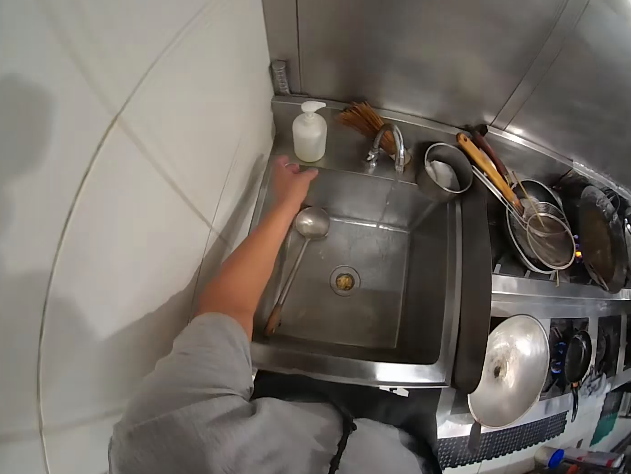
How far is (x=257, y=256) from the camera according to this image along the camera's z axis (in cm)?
46.9

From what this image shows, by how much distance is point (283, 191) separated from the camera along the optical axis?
0.552 meters

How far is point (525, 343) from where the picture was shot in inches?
24.14

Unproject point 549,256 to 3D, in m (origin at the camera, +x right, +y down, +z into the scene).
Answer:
(0.668, 0.067, 0.579)

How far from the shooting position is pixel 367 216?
3.626 feet

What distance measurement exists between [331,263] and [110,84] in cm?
96.0

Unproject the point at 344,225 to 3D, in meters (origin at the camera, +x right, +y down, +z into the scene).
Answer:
(0.115, -0.047, 1.105)

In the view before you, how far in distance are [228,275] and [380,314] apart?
0.737m

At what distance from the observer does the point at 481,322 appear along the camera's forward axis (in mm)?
548

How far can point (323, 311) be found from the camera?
98.8 cm

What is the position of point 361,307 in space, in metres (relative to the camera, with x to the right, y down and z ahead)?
(0.173, 0.265, 1.011)

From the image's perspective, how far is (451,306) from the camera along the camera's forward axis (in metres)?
0.667

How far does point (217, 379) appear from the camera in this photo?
0.214 metres

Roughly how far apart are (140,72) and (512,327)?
95.3cm

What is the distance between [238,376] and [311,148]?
0.605 m

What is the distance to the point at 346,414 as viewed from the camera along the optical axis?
26.2 cm
